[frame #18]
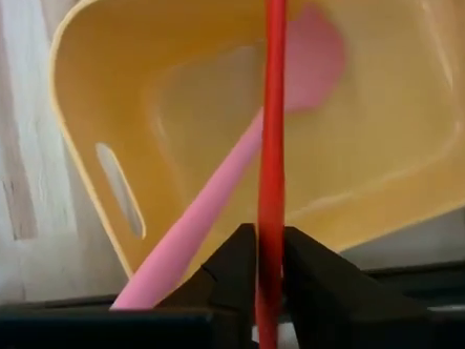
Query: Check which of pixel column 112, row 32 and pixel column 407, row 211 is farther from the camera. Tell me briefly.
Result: It's pixel column 407, row 211.
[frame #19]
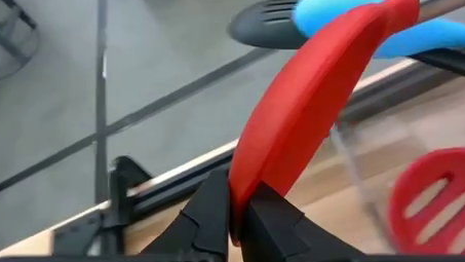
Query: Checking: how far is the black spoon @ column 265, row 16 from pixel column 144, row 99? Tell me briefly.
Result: I get 1576 mm.
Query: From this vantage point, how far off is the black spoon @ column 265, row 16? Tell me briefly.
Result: Depth: 250 mm.
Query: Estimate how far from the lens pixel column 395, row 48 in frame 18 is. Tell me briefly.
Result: I'd estimate 201 mm.
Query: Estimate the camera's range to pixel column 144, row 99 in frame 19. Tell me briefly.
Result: It's 1742 mm away.
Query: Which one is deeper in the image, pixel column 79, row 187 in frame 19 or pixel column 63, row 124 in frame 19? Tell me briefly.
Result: I think pixel column 63, row 124 in frame 19.
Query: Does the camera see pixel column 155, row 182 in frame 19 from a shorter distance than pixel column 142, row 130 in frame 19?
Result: Yes.
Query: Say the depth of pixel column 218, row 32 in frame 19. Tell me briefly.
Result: 1829 mm from the camera.
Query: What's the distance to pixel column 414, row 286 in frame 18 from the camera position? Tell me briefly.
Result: About 208 mm from the camera.
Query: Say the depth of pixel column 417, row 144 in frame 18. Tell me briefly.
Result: It's roughly 205 mm from the lens.
